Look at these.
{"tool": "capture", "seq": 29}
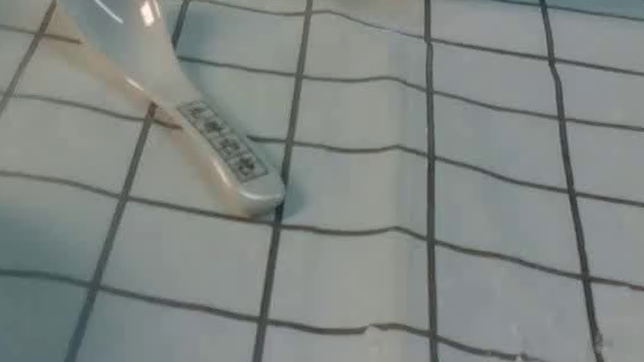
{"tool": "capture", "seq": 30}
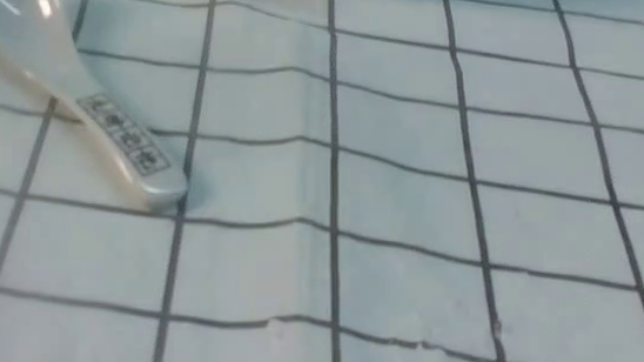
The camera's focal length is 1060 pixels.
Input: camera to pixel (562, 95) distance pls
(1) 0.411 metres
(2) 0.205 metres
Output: (1)
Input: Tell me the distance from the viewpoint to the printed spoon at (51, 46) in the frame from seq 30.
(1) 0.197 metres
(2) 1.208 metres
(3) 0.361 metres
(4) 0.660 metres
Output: (3)
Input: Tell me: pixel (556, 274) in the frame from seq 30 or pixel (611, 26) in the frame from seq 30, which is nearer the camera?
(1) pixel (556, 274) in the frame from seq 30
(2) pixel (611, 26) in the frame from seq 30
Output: (1)
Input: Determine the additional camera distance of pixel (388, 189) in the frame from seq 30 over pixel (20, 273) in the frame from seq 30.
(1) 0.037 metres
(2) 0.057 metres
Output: (2)
